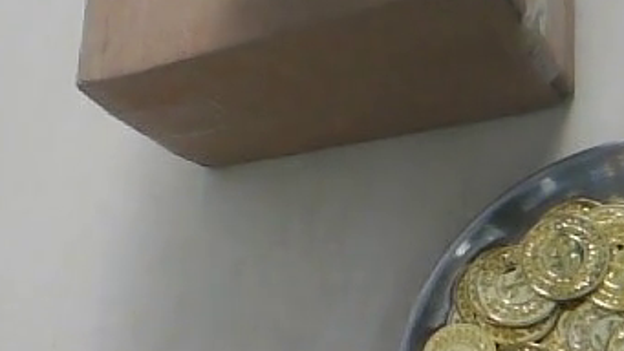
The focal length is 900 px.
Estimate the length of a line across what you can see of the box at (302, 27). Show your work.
Actual span ≈ 21.3 cm
Endpoints: (83, 27), (573, 27)
Span in pixels = 573 - 83 = 490 px
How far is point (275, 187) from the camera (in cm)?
46.4
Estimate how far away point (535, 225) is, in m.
0.37
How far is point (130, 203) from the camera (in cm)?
52.3
